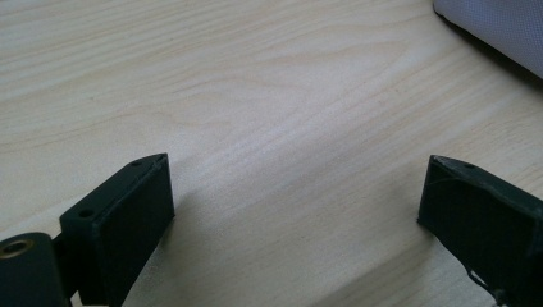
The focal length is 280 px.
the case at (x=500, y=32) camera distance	11.8cm.
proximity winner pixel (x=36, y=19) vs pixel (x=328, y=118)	Pixel (x=328, y=118).
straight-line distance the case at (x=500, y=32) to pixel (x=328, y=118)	8.3cm.
